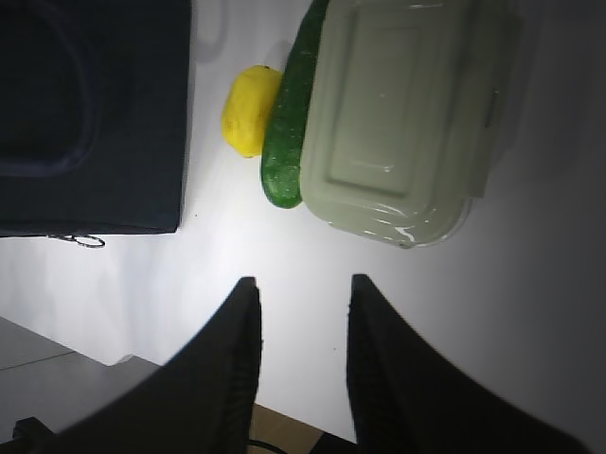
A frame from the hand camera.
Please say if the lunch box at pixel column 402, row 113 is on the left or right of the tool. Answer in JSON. {"value": "right"}
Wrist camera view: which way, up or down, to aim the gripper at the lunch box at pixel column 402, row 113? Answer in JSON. {"value": "up"}
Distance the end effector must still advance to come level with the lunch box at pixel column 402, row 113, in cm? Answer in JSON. {"value_cm": 13}
